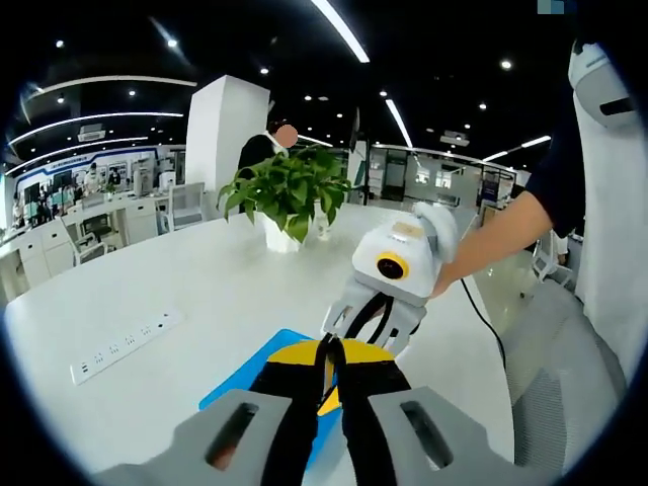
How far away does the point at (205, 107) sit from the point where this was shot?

Approx. 2.43 m

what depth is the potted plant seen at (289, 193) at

Approx. 0.54 m

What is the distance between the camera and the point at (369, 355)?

Approx. 0.09 m

